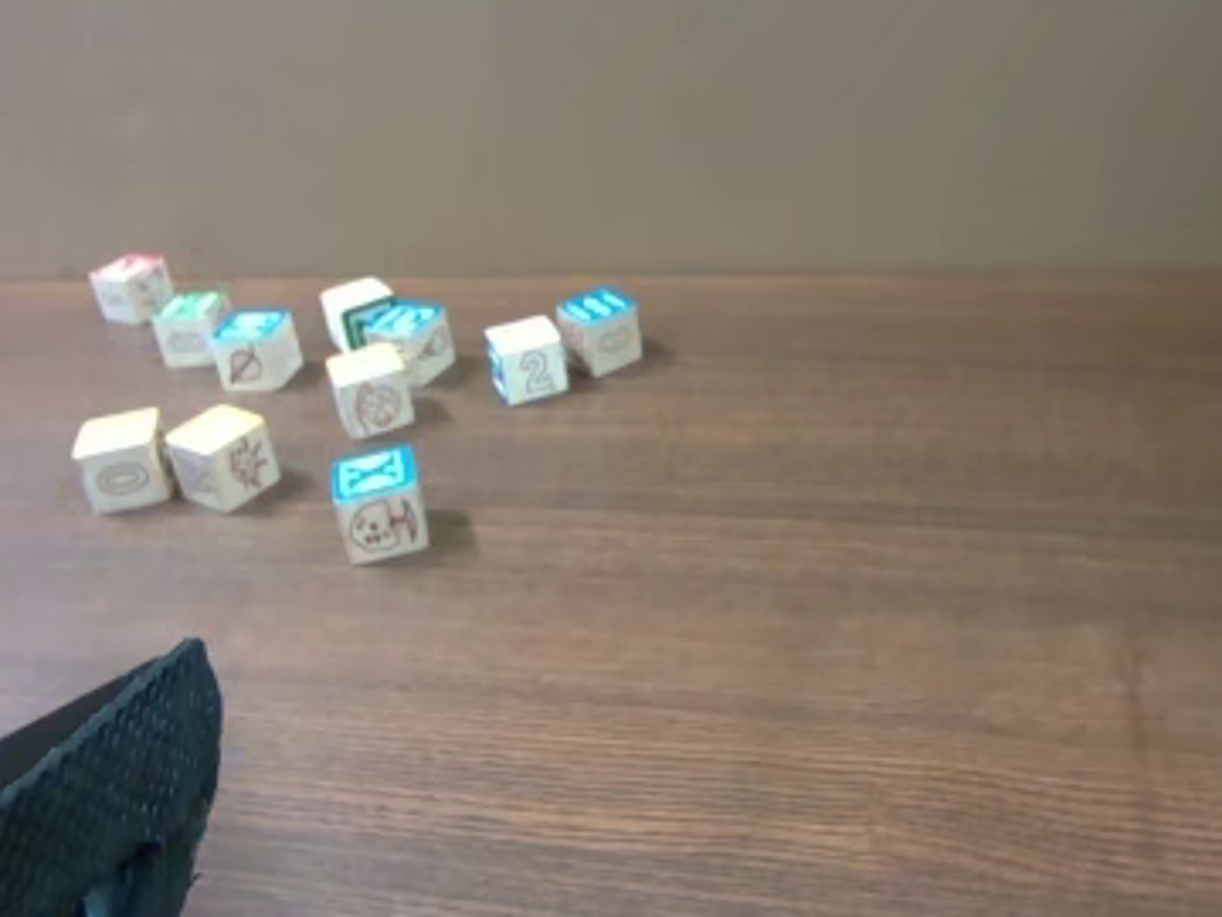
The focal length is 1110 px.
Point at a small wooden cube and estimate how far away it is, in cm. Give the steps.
Location: (222, 450)
Edge pixels: (206, 413), (241, 505)
Span in the image = √((241 − 206)² + (505 − 413)²) = 98 px
Real span ≈ 4.1 cm
Depth = focal length × real span / span in the image = 1110 × 4.1 / 98 = 46.4 cm
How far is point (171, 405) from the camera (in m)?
0.543
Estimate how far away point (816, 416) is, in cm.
49.6
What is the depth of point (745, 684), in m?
0.349
